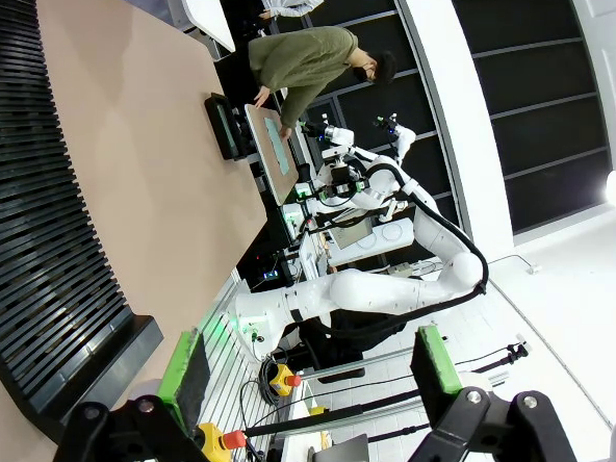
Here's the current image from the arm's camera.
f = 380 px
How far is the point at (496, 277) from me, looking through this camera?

4.397 m.

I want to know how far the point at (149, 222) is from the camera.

0.504 m.

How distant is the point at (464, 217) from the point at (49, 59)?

5.181 m.

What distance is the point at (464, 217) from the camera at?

4.897 m.

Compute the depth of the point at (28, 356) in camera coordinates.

0.217 m.

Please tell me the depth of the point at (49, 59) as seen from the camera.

0.339 m.

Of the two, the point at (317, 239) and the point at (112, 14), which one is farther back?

The point at (317, 239).

